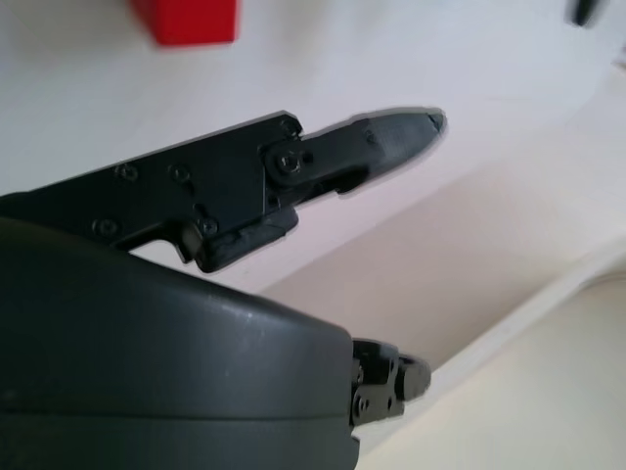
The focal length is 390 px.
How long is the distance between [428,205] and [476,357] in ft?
1.00

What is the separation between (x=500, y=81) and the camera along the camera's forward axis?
1.775ft

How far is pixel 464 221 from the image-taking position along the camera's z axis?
2.617 feet

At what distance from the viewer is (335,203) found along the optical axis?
540 mm

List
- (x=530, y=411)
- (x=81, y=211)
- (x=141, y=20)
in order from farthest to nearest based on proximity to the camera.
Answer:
(x=530, y=411) → (x=141, y=20) → (x=81, y=211)

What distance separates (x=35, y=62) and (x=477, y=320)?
76.5 cm

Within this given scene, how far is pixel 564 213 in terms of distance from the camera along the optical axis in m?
0.84

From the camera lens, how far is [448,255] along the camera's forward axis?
30.58 inches

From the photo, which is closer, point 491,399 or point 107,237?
point 107,237

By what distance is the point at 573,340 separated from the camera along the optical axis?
800 mm

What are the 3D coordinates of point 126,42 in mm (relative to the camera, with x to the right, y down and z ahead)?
(-119, -118, 232)

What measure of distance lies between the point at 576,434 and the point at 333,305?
0.51 meters

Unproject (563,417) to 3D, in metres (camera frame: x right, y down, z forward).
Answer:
(0.459, 0.343, 0.720)

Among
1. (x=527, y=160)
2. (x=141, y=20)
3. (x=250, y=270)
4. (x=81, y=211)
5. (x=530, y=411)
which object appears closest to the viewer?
(x=81, y=211)

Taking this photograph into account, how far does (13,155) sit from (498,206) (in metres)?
0.81

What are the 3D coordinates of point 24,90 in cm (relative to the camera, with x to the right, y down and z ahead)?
(-17.2, -8.4, 22.1)

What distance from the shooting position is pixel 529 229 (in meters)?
0.82

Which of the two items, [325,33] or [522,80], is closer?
[325,33]

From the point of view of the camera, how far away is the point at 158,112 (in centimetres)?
28.0

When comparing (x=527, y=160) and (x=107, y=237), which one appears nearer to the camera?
(x=107, y=237)

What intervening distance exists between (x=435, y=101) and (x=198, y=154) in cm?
46.4

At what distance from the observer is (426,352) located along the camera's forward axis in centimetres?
72.8

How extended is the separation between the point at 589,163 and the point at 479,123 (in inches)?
17.87
